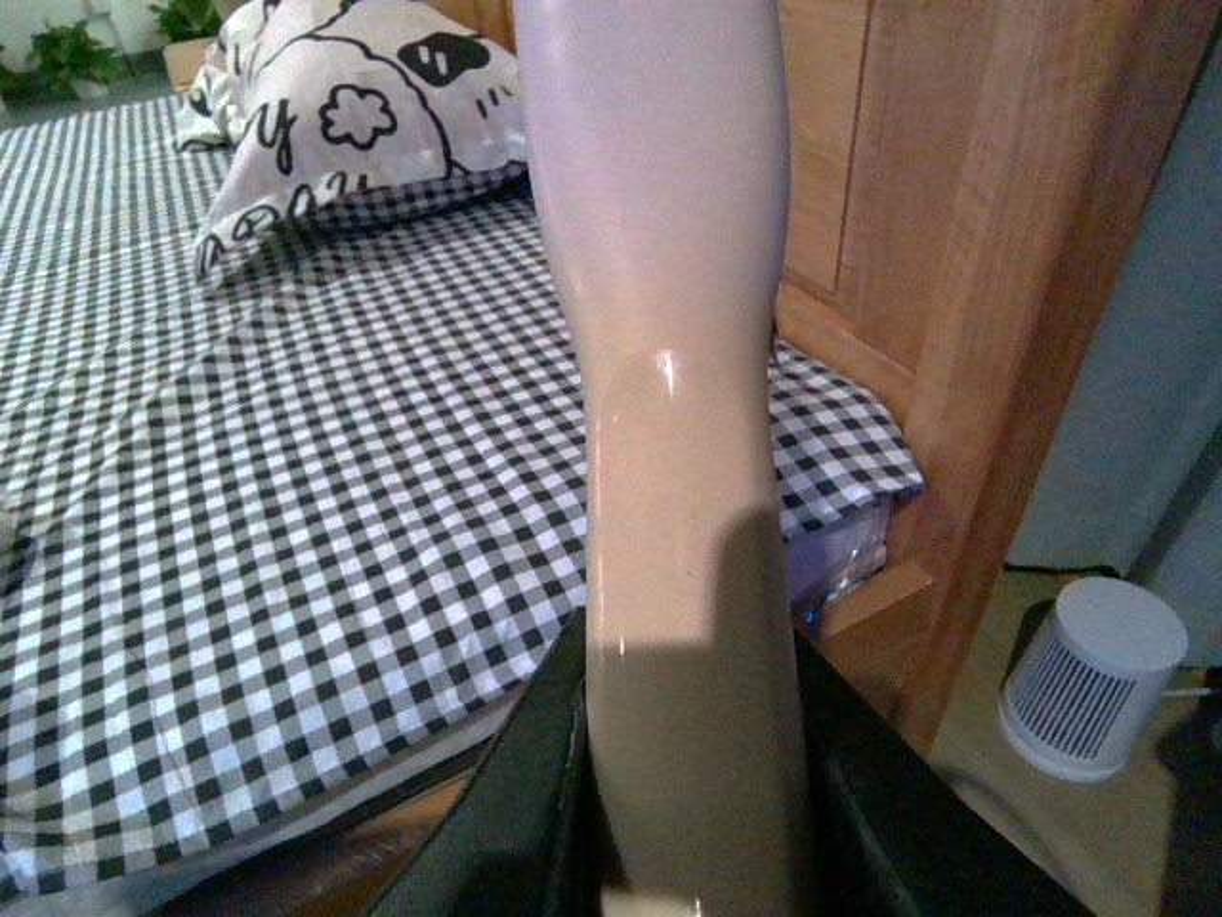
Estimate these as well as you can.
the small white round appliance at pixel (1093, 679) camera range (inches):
29.7
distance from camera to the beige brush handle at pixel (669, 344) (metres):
0.091
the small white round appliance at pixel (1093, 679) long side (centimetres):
22.9
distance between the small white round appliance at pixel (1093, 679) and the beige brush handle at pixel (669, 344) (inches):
33.4
